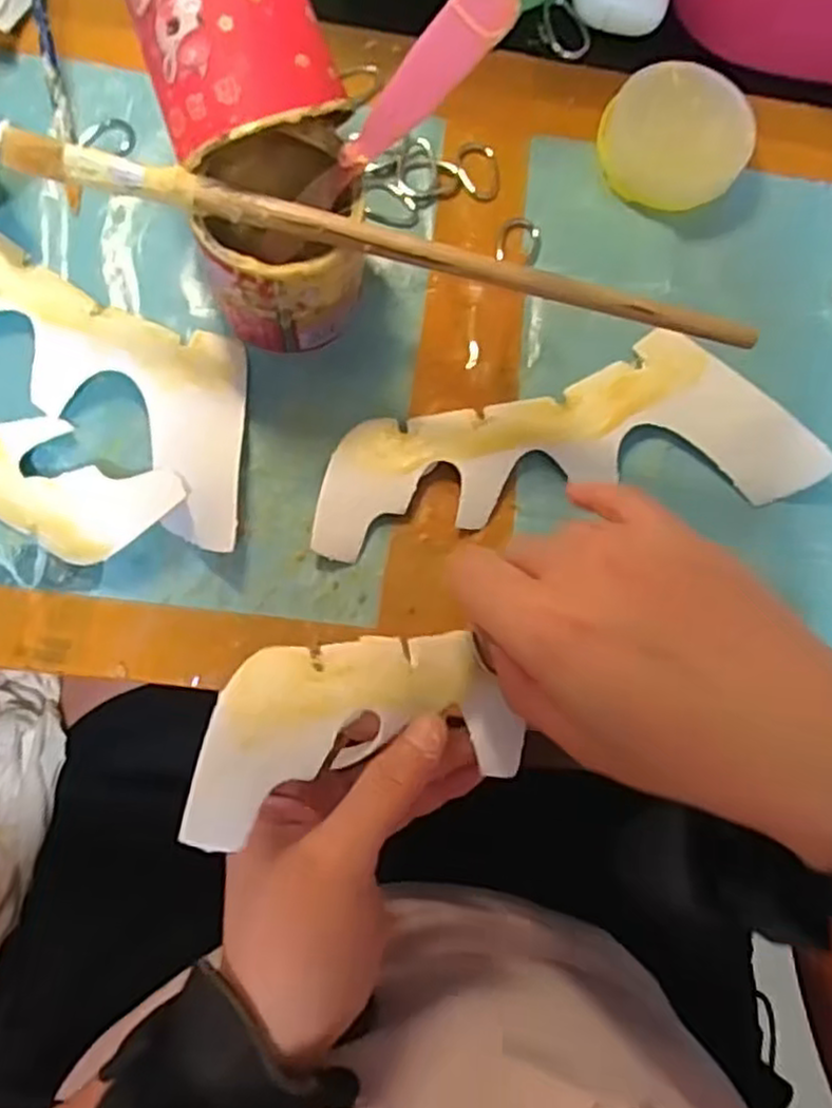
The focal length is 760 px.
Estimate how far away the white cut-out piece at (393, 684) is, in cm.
25.8
